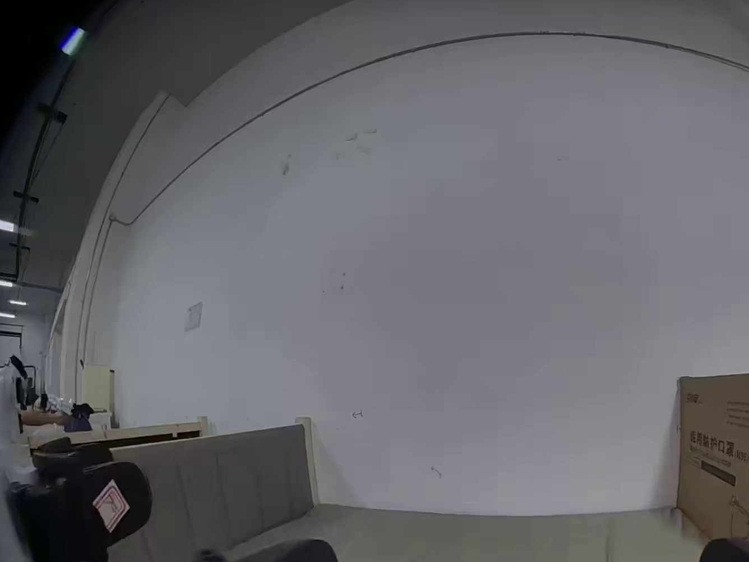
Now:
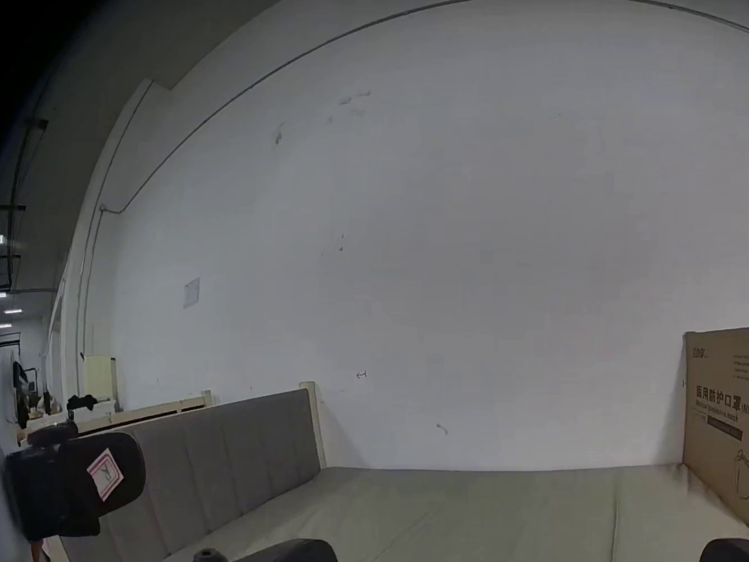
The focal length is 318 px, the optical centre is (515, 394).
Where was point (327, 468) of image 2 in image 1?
[320, 504]
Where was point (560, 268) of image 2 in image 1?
[557, 315]
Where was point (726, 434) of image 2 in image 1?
[720, 480]
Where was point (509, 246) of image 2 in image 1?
[506, 291]
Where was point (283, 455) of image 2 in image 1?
[277, 488]
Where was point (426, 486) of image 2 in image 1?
[419, 527]
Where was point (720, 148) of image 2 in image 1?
[714, 191]
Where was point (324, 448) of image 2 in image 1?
[318, 485]
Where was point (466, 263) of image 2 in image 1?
[464, 307]
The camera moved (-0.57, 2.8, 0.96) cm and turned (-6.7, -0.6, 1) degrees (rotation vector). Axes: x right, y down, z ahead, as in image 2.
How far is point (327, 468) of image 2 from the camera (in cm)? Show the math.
Match in image 1: (320, 504)
Lens distortion: too large to triangulate
Depth by eye ≈ 123.6 cm
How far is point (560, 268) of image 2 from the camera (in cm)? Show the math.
Match in image 1: (557, 315)
Lens distortion: small
With the camera's turn undone = (557, 315) rotated by (6.7, 0.6, -1) degrees = (560, 273)
Disparity in y = 273 − 268 = 5 px, too small to triangulate
Depth by eye ≈ 107.7 cm
